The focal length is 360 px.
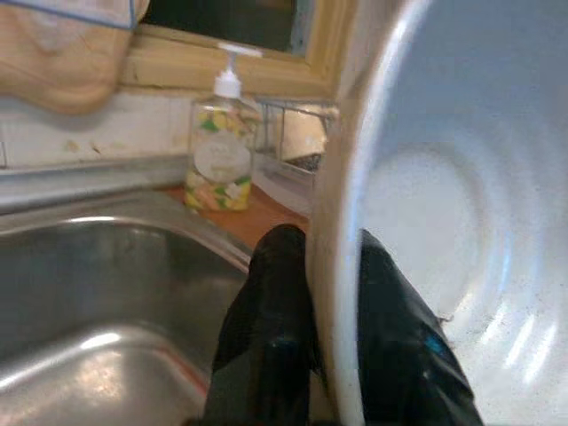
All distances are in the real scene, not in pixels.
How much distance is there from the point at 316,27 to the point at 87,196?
20.68 inches

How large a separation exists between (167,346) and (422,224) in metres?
0.350

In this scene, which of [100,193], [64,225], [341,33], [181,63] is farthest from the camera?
[341,33]

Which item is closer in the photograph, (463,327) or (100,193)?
(463,327)

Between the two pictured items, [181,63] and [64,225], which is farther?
[181,63]

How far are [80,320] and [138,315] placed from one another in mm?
54

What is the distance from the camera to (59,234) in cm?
32.1

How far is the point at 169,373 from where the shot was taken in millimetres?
374

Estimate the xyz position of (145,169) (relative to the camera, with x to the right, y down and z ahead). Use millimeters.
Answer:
(-174, -58, 437)

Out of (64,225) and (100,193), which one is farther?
(100,193)

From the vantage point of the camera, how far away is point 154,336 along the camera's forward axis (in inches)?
15.50

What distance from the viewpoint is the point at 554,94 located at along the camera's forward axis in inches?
4.32

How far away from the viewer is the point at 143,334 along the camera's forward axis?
1.287ft

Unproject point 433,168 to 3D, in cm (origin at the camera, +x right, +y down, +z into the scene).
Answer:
(4.8, -1.6, 11.7)

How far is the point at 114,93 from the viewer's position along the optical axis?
0.397m

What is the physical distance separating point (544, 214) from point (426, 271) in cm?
5.1

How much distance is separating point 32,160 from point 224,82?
0.210m

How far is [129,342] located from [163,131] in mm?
255

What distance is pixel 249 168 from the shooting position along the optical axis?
41.4cm

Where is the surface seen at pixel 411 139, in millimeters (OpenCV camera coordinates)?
(37, -23, 106)

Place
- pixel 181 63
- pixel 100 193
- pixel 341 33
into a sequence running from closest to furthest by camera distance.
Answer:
pixel 100 193 → pixel 181 63 → pixel 341 33

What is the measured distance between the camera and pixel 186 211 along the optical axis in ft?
1.280

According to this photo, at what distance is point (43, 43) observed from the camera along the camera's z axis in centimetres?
31.6
